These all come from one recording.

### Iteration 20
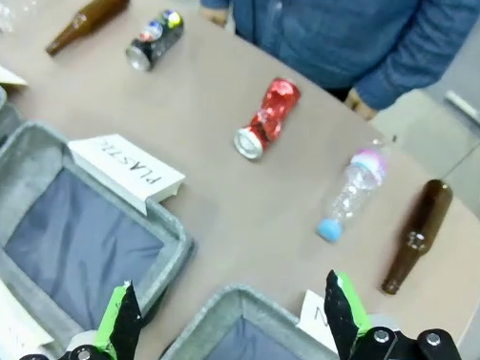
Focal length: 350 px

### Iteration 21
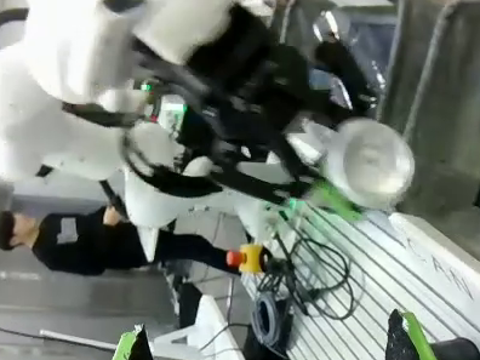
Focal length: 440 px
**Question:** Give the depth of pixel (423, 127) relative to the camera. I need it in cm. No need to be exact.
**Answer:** 39 centimetres

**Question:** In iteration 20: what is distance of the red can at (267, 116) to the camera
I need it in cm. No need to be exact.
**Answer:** 50 centimetres

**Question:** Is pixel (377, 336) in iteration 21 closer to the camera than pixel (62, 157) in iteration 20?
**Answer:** no

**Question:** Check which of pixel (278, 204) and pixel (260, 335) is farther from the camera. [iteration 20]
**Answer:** pixel (278, 204)

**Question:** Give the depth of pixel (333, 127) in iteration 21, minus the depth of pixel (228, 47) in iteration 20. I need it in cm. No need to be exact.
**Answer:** -31 centimetres

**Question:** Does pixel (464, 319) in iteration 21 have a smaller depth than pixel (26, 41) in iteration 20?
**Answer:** yes

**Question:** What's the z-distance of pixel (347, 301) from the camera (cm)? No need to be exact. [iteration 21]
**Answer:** 72 centimetres

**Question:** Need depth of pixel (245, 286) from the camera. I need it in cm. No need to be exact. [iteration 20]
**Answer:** 37 centimetres

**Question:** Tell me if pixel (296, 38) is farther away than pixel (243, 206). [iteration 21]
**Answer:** no

